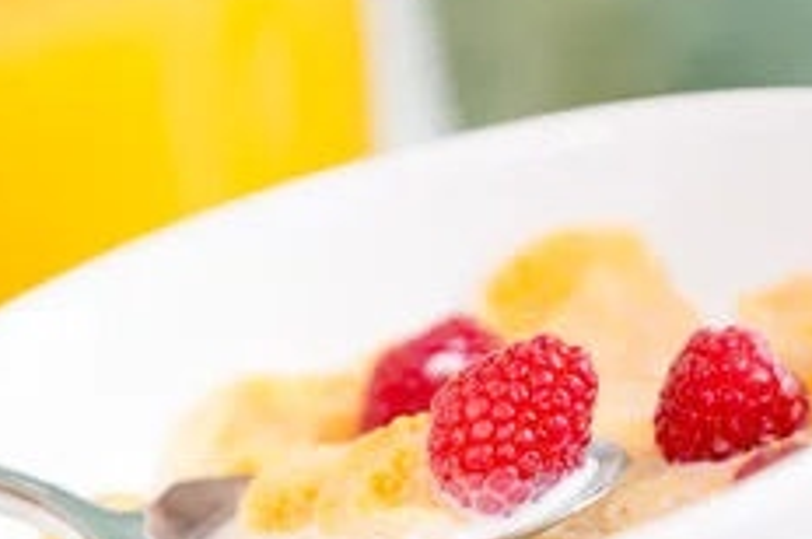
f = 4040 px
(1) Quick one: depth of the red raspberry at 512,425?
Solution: Somewhere near 0.426 meters.
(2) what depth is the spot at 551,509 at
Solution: Depth: 0.428 meters.
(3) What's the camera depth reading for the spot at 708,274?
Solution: 0.497 meters, roughly.
